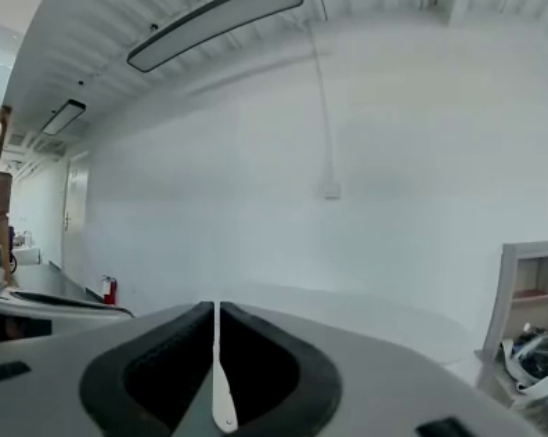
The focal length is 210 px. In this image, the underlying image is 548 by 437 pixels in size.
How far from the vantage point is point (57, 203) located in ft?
7.930

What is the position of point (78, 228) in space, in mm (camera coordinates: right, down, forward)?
(-2670, 223, 2097)

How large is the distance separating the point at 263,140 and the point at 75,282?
3.222 metres

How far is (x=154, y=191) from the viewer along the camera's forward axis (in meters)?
1.605

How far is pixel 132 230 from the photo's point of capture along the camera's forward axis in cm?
168.9

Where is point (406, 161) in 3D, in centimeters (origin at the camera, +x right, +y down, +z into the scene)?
(72.0, -28.5, 106.9)

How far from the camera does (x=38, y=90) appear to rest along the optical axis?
1049 millimetres

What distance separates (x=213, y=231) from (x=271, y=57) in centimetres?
135.2

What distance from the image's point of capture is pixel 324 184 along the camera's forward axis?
1.201 meters

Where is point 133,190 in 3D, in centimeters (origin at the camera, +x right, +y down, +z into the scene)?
(-134.1, -25.8, 169.8)

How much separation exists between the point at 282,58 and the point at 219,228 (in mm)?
1304

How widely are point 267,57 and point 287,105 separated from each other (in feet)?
1.555

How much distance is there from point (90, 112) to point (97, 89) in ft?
2.116

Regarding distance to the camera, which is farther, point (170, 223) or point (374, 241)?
point (170, 223)

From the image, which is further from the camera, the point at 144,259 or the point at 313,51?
the point at 144,259

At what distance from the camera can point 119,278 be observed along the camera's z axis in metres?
1.745

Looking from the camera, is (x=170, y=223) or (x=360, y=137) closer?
(x=360, y=137)

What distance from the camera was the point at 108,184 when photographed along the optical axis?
6.102 ft

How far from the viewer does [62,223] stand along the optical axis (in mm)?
2291

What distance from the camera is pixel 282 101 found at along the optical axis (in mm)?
1280

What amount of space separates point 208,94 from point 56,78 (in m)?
1.642
